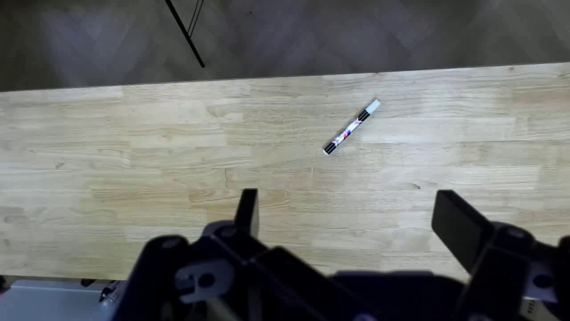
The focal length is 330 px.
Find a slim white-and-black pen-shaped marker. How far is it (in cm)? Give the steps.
Location: (375, 105)
Edge pixels: (324, 153), (378, 101)
Size in the image = sqrt((378 - 324)^2 + (153 - 101)^2) = 75 px
True size ≈ 14.6 cm
Distance = focal length * true size / size in the image = 330 * 14.6 / 75 = 64.2 cm
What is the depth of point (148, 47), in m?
1.369
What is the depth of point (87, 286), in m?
1.752
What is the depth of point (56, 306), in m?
1.682
